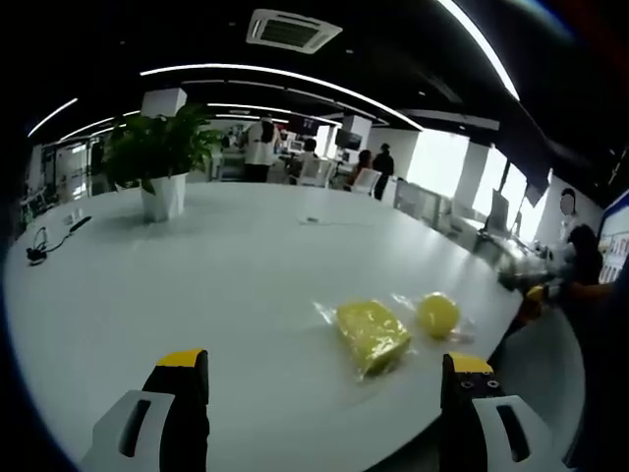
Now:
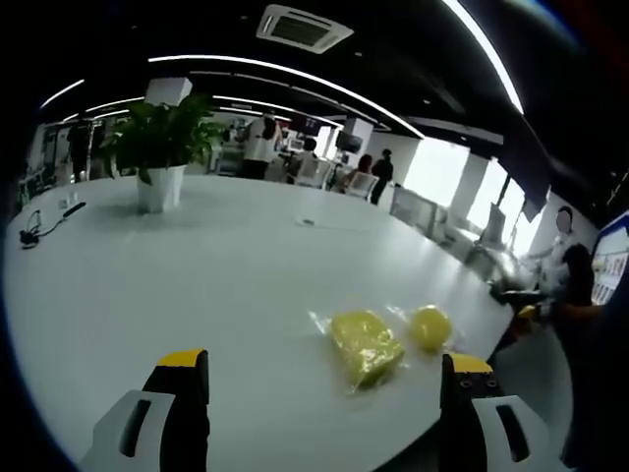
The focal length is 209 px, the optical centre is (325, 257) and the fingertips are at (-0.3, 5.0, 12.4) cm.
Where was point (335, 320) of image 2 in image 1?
[340, 310]
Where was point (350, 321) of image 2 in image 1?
[355, 310]
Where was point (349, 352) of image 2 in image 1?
[354, 340]
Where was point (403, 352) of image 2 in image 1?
[409, 339]
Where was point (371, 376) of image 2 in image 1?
[379, 363]
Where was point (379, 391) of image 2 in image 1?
[387, 379]
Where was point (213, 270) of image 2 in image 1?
[220, 272]
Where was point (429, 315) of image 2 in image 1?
[436, 302]
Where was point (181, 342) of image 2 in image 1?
[181, 342]
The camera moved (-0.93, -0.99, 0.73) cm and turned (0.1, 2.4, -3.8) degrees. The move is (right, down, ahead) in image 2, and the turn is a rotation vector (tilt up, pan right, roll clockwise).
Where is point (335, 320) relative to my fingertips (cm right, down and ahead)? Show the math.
Same point in image 1: (340, 310)
Lens distortion: small
Without the rotation = (340, 310) rotated by (-0.1, -2.4, 3.8) degrees = (328, 311)
Parallax in y = 311 - 320 = -9 px, too small to triangulate
Depth ≈ 25.7 cm
Right of the camera ≈ 1.2 cm
Down from the camera ≈ 8.1 cm
Offset = (right, down, depth) - fingertips = (1.2, 8.1, 25.7) - (-0.3, 5.0, 12.4) = (1.5, 3.1, 13.3) cm
Between the fingers? no
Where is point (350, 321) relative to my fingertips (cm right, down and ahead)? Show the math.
Same point in image 1: (355, 310)
Lens distortion: small
Without the rotation = (355, 310) rotated by (-0.1, -2.4, 3.8) degrees = (343, 312)
Parallax in y = 312 - 321 = -9 px, too small to triangulate
Depth ≈ 25.6 cm
Right of the camera ≈ 3.2 cm
Down from the camera ≈ 8.1 cm
Offset = (right, down, depth) - fingertips = (3.2, 8.1, 25.6) - (-0.3, 5.0, 12.4) = (3.5, 3.1, 13.2) cm
Between the fingers? no
